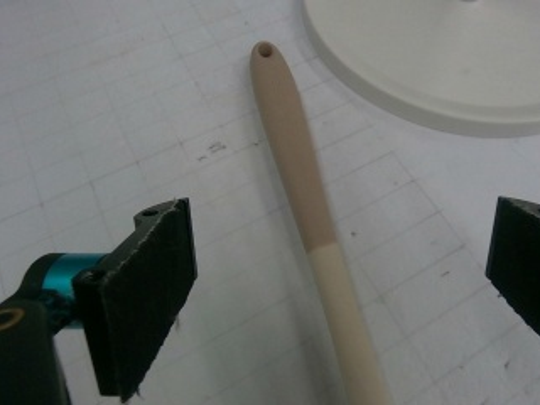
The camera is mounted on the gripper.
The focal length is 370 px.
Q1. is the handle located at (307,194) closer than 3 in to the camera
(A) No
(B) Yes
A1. (A)

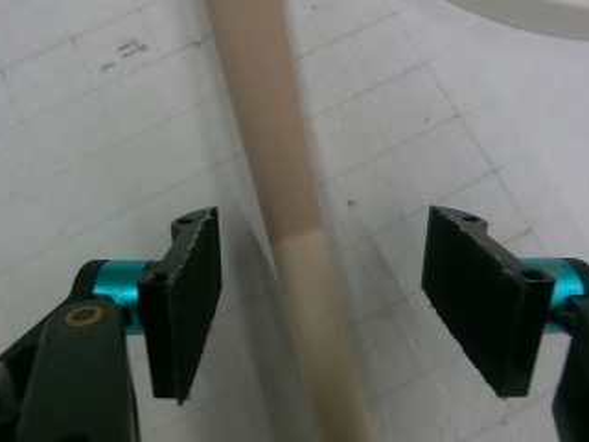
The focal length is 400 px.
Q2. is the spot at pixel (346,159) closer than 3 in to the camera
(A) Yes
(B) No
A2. (B)

